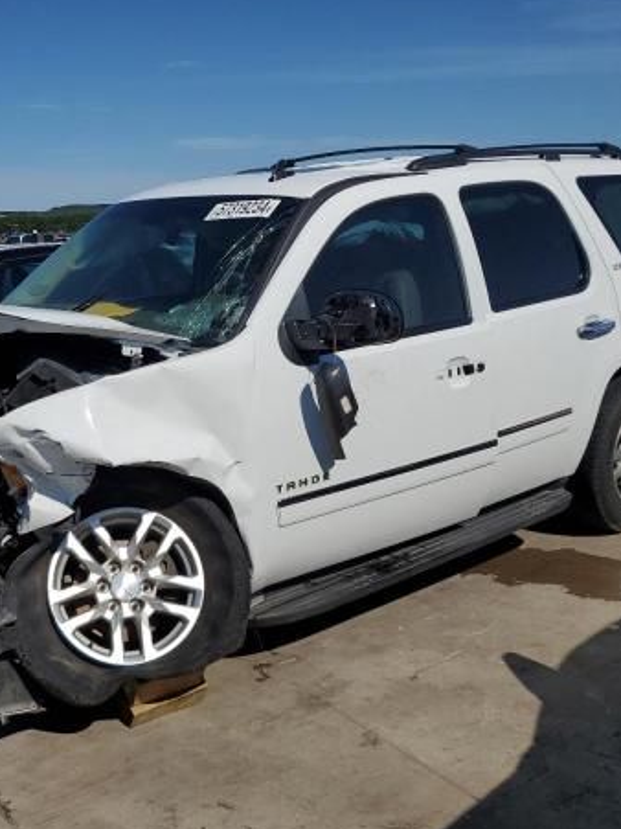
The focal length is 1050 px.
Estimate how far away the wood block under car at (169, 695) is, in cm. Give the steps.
Opposite edges: (122, 710), (206, 681)
Real size ≈ 31.2 cm
Size in the image = √((206 - 122)² + (710 - 681)²) = 89 px
Distance = focal length × real size / size in the image = 1050 × 31.2 / 89 = 368.1 cm
